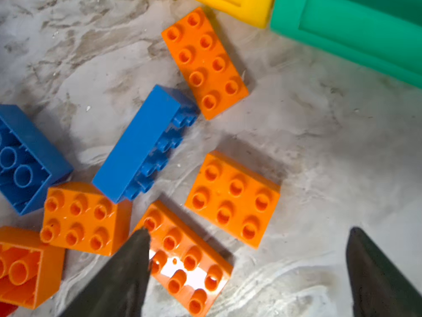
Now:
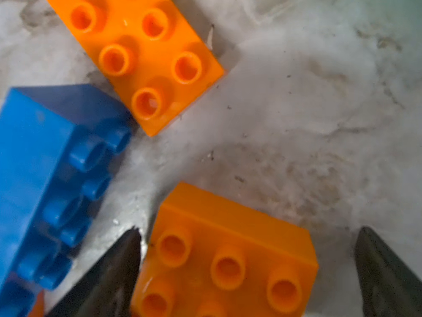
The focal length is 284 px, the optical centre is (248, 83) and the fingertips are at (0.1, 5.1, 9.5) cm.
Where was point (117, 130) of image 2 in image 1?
[192, 114]
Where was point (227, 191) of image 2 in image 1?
[241, 158]
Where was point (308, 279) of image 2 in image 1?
[276, 198]
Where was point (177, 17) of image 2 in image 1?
[229, 62]
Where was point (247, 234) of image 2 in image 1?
[249, 176]
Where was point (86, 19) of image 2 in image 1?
[186, 57]
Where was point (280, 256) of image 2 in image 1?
[262, 187]
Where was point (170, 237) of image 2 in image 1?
[210, 169]
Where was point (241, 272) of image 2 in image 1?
[241, 190]
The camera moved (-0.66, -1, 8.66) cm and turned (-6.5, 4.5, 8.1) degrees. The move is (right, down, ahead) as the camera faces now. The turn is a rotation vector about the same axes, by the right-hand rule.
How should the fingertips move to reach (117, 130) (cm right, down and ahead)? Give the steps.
In image 1: (192, 114)
Lens distortion: small
With the camera's turn undone = (192, 114) rotated by (6.5, -4.5, -8.1) degrees = (172, 91)
Shift in x = 172 − 117 = 55 px
Pixels from centre = 172 − 248 = -76 px
Depth = (focal length × move right − pixels from centre × move ahead) ÷ shift = (284 × (-0.66) − (-76) × 8.66) ÷ 55 = (-187.44 − (-658.16)) ÷ 55 = 470.72 ÷ 55 = 8.6 cm
Right of the camera = (x − centre x) × depth ÷ focal length = (117 − 248) × 8.6 ÷ 284 = -4.0 cm
Down from the camera = (y − centre y) × depth ÷ focal length = (130 − 83) × 8.6 ÷ 284 = 1.4 cm
Offset = (right, down, depth) − fingertips = (-4.0, 1.4, 8.6) − (0.1, 5.1, 9.5) = (-4.1, -3.7, -0.9) cm
Between the fingers? no
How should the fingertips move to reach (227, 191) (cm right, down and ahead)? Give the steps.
In image 1: (241, 158)
Lens distortion: small
With the camera's turn undone = (241, 158) rotated by (6.5, -4.5, -8.1) degrees = (227, 126)
Shift in y = 126 − 191 = -65 px
Pixels from centre = 126 − 83 = 43 px
Depth = (focal length × move down − pixels from centre × move ahead) ÷ shift = (284 × (-1) − 43 × 8.66) ÷ (-65) = (-284 − 372.38) ÷ (-65) = -656.38 ÷ (-65) = 10.1 cm
Right of the camera ≈ -0.8 cm
Down from the camera ≈ 3.6 cm
Offset = (right, down, depth) − fingertips = (-0.8, 3.6, 10.1) − (0.1, 5.1, 9.5) = (-0.9, -1.5, 0.6) cm
Between the fingers? maybe
